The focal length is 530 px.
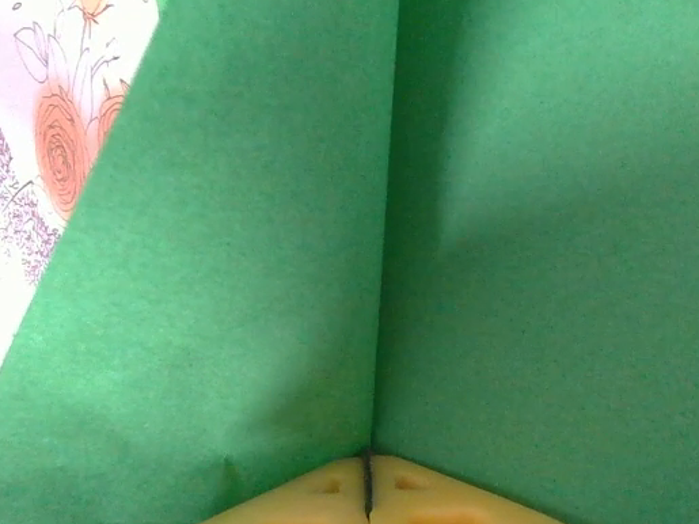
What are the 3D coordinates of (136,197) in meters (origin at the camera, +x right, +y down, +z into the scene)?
(-0.025, -0.007, 0.063)

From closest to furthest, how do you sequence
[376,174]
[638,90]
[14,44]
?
[638,90], [376,174], [14,44]

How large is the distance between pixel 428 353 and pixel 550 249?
0.083 ft

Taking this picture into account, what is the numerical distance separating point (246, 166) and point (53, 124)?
0.424ft

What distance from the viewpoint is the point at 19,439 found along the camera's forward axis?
0.071 meters

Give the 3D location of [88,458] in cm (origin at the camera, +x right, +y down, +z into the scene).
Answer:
(-3.6, 2.7, 7.2)

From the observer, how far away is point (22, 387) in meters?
0.068

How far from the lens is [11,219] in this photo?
0.680 ft

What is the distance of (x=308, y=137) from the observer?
6.6 cm

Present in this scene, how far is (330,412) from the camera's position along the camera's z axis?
8.2cm

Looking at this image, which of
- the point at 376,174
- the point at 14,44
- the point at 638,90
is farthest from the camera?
the point at 14,44

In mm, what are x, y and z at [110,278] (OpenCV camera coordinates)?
(-29, 2, 65)

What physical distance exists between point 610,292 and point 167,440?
0.197ft

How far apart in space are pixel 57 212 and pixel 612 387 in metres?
0.171

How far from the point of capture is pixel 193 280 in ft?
0.218

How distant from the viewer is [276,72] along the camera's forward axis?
0.062m

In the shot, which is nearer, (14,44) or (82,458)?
(82,458)

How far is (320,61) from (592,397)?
0.171 feet

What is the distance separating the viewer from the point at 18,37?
0.170 meters

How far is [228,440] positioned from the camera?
7.4 cm

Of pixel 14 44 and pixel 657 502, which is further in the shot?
pixel 14 44

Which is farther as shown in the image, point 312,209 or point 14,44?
point 14,44

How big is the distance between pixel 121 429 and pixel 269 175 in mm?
40
